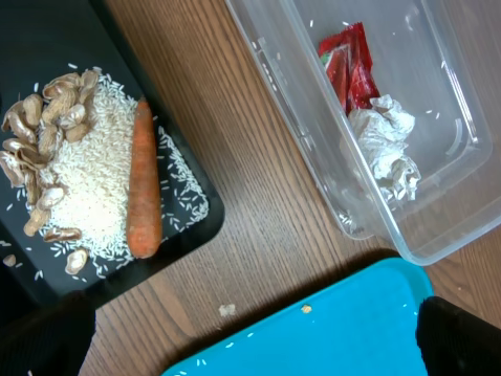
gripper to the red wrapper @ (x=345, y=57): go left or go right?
Right
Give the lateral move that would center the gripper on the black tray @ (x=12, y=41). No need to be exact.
Left by 0.19 m
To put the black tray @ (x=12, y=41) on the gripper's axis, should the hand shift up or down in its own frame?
Up
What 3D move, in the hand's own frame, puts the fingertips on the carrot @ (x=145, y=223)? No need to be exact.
Left by 0.09 m / down by 0.07 m / forward by 0.15 m
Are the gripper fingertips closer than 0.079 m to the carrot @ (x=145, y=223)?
No
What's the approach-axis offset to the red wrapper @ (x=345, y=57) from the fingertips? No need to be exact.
Approx. 0.24 m
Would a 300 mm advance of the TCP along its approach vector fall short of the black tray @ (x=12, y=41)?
No
